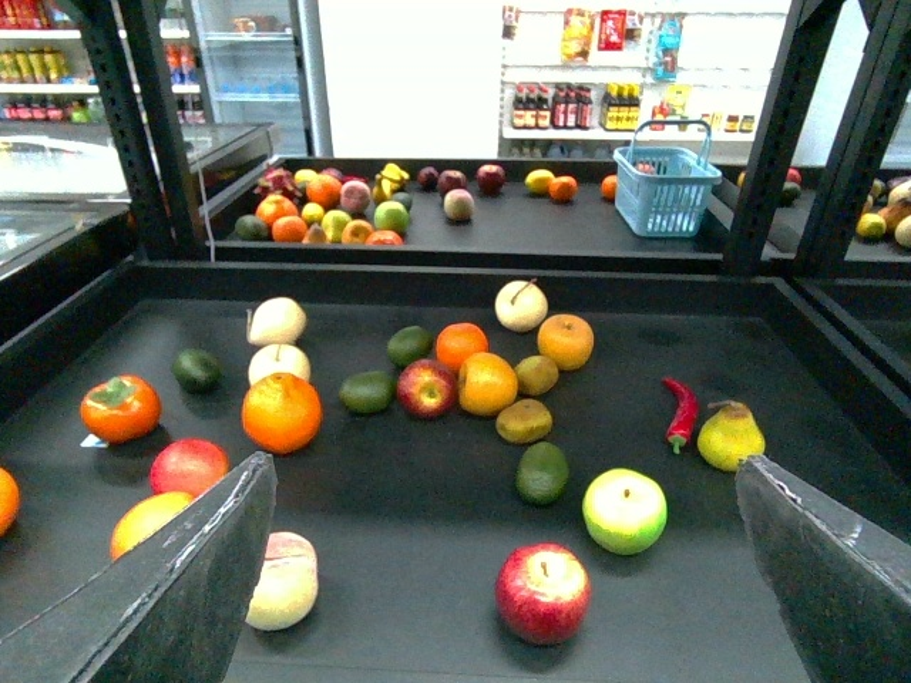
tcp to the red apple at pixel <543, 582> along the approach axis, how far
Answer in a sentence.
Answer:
The axial distance from the jaws to the red apple at pixel <543, 582> is 24.8 cm.
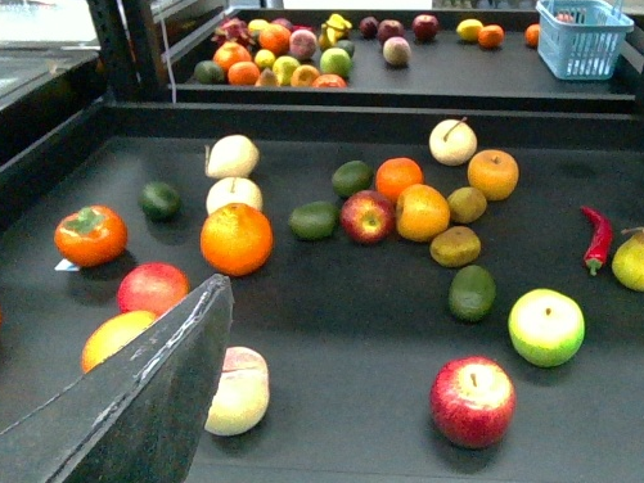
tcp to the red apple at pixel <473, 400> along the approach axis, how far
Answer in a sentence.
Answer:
The axial distance from the jaws to the red apple at pixel <473, 400> is 24.0 cm.
